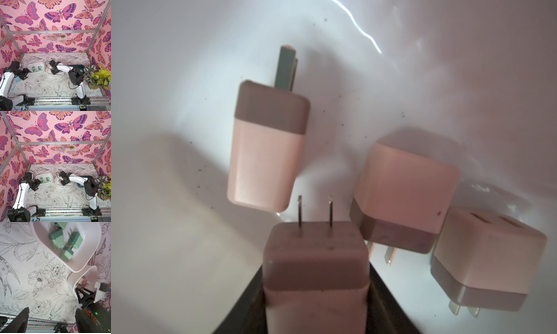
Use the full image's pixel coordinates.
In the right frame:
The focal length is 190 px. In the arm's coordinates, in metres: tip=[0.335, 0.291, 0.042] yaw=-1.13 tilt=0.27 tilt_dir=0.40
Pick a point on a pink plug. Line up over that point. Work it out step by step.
Pink plug: pixel (313, 260)
Going straight down, the gripper lands at: (317, 270)
Gap right in the image ≈ -0.002 m
Gap up in the image ≈ 0.021 m
Image right, in the arm's axes = (cos(yaw), sin(yaw)) = (cos(-1.13), sin(-1.13)) = (0.427, -0.904)
Image up, in the arm's axes = (-sin(yaw), cos(yaw)) = (0.904, 0.427)
Move = gap right × image right + gap up × image up = -0.002 × (0.427, -0.904) + 0.021 × (0.904, 0.427) = (0.018, 0.011) m
New position = tip + move = (0.335, 0.291) + (0.018, 0.011) = (0.353, 0.302) m
Length of the move = √(0.018² + 0.011²) = 0.021 m
Already lined up (within 0.02 m)? 0.021 ≥ 0.02, so no
